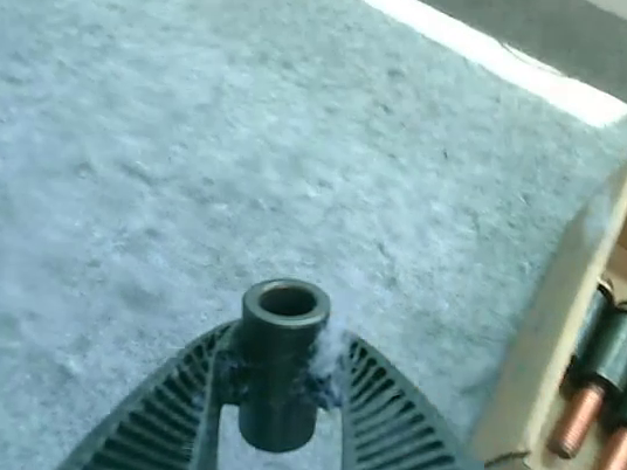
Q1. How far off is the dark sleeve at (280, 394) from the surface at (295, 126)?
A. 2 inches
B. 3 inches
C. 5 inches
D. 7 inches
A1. D

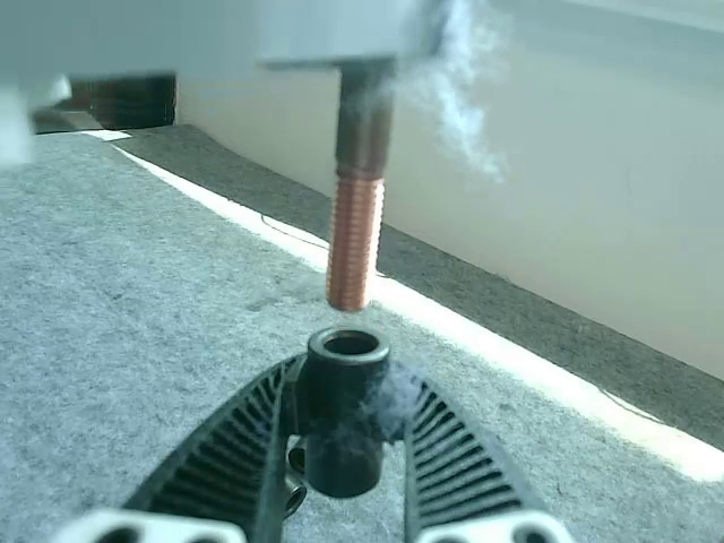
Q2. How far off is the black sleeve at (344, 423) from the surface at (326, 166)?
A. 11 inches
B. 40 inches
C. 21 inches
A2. C

